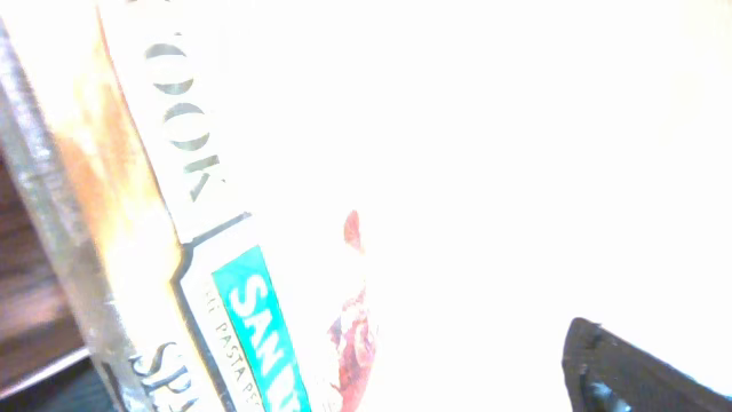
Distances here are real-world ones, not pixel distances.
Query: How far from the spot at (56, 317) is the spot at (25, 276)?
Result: 12 millimetres
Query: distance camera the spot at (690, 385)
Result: 60 millimetres
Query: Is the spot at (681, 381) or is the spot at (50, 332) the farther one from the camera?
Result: the spot at (50, 332)
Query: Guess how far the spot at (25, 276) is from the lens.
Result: 85 millimetres
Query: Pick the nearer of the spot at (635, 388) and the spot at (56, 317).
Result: the spot at (635, 388)
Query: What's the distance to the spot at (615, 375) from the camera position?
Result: 72 millimetres
